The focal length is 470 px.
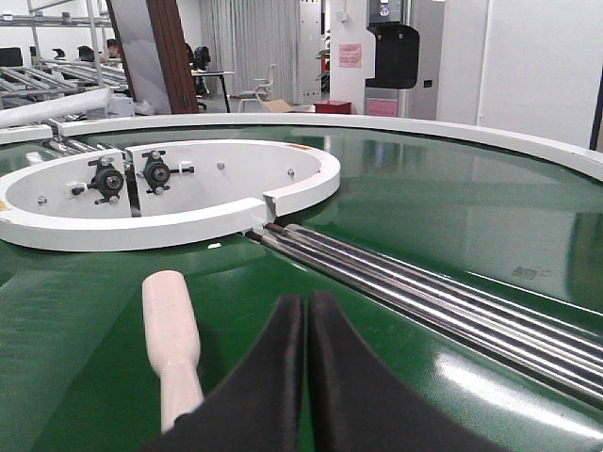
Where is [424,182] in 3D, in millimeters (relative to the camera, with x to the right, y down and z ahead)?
(244, -59, 930)

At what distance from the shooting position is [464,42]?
347.0 cm

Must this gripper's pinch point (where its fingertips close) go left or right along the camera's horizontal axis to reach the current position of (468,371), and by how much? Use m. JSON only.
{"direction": "right", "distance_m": 0.135}

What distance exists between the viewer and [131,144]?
137.2 cm

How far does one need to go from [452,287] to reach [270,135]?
1065 mm

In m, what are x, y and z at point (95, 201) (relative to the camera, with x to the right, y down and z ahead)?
(-0.454, -0.023, 1.029)

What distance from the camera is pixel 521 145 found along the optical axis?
1.146 meters

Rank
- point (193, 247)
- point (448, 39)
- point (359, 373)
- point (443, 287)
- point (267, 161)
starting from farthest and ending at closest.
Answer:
1. point (448, 39)
2. point (267, 161)
3. point (193, 247)
4. point (443, 287)
5. point (359, 373)

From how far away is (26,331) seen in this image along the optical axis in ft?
1.483

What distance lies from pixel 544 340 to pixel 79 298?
47.0cm

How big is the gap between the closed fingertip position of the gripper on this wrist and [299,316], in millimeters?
15

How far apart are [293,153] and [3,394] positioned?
78.3 centimetres

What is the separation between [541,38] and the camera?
10.227ft

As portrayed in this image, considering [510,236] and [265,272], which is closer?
[265,272]

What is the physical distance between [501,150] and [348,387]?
48.34 inches

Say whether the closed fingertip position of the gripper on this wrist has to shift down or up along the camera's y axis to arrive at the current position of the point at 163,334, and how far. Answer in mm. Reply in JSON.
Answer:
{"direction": "down", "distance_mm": 63}

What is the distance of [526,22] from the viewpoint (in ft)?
10.349

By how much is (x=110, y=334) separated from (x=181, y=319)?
122mm

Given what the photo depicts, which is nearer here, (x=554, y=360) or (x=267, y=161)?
(x=554, y=360)

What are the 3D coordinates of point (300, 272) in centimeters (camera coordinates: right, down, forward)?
(-0.2, 7.4, 56.3)

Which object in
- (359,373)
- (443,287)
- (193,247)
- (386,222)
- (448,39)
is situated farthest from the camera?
(448,39)

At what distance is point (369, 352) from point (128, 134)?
1.582 m

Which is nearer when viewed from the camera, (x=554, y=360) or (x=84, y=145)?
(x=554, y=360)

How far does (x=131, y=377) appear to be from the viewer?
1.256 ft

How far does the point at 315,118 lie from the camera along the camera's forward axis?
165.8 cm

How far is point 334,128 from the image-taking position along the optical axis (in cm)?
158.6

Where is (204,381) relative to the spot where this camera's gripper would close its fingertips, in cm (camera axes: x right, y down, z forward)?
(-7.9, 10.9, 26.2)
